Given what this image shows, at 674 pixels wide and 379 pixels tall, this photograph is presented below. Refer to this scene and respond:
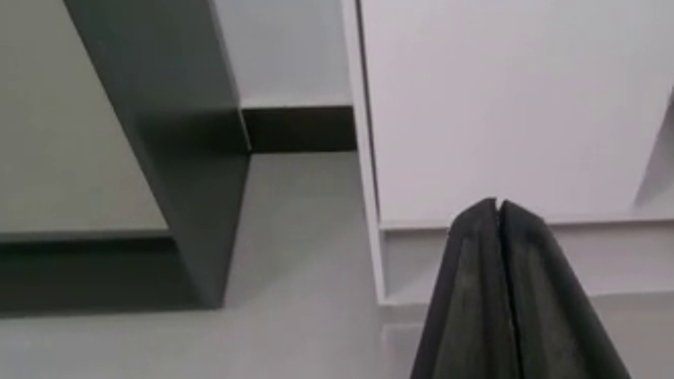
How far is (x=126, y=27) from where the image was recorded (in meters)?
0.570

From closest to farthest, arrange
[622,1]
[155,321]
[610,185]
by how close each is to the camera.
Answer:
[622,1]
[610,185]
[155,321]

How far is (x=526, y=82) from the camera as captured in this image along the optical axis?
50.8 cm

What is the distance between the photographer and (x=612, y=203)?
0.594 meters

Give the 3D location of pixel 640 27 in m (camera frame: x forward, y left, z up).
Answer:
(0.470, -0.224, 0.121)

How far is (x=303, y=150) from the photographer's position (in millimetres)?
911

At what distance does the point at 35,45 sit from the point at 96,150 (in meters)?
0.099

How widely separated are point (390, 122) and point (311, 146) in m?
0.369

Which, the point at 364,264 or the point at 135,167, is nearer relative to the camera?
the point at 135,167

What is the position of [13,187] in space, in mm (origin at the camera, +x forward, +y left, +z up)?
(618, 272, -1)

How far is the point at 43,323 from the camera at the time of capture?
76.3 centimetres

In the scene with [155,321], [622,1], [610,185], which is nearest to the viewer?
[622,1]

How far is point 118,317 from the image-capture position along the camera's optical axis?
2.477 ft

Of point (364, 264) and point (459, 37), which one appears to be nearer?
point (459, 37)

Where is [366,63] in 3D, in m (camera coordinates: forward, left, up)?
(0.515, -0.025, 0.095)

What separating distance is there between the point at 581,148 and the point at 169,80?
1.249 feet

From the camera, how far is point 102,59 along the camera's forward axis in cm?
52.8

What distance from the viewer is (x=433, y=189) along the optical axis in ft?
1.950

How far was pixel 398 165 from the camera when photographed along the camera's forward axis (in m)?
0.575

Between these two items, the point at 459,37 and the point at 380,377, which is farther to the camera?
the point at 380,377

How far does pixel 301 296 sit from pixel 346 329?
0.224ft

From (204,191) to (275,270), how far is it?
125mm

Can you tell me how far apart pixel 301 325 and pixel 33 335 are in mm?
285
